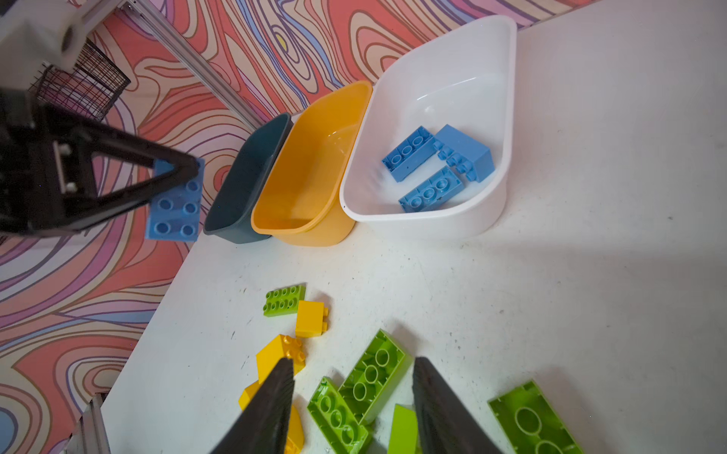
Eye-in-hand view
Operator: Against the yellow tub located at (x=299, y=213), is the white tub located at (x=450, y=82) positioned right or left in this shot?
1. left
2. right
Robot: 2
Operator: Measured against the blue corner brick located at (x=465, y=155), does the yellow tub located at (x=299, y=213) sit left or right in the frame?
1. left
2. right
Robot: 1
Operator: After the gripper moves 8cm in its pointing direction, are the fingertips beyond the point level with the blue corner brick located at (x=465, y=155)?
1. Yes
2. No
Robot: 2
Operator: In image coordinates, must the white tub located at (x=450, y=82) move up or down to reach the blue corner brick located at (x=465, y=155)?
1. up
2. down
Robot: 2
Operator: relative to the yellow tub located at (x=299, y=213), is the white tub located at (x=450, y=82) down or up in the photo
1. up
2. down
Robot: 1
